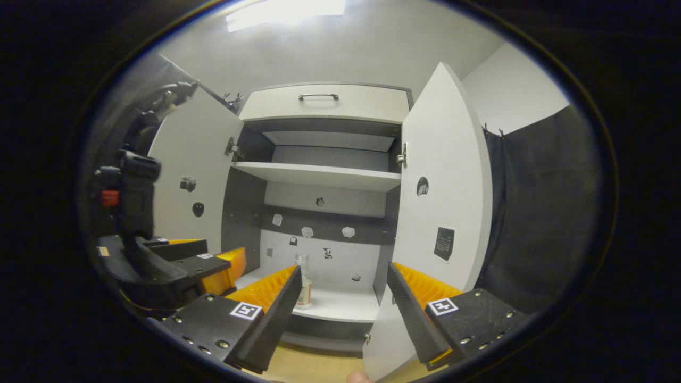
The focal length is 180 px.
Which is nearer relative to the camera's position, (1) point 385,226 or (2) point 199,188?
(2) point 199,188

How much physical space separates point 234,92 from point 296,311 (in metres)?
1.519

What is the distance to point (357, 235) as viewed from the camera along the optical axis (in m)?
0.681

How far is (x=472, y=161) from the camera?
130 millimetres

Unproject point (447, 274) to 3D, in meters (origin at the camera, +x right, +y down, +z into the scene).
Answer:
(0.115, 0.097, 0.142)

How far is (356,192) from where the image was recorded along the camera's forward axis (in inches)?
27.57

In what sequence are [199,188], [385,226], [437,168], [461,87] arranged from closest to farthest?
[461,87] < [437,168] < [199,188] < [385,226]

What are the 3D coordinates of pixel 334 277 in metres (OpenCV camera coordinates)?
(-0.028, 0.404, 0.659)

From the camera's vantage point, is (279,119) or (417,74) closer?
(279,119)

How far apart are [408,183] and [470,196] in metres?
0.201

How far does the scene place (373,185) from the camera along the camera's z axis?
0.523m

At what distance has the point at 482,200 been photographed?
0.112 meters

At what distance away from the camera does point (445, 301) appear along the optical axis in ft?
0.203

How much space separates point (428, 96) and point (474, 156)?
0.592 feet

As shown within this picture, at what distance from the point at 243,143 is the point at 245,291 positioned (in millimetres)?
512

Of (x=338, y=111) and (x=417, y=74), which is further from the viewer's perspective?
(x=417, y=74)

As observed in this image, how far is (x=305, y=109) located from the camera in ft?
1.323

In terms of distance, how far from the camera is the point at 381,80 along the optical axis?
3.583ft

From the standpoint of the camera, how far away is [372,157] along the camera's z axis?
0.662 metres

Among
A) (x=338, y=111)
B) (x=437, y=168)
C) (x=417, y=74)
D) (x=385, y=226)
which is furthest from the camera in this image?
(x=417, y=74)

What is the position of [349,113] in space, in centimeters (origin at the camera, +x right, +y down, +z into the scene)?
(2.1, -24.0, 39.3)

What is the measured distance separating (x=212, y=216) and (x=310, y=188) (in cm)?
43.0

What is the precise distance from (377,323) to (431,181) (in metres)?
0.396
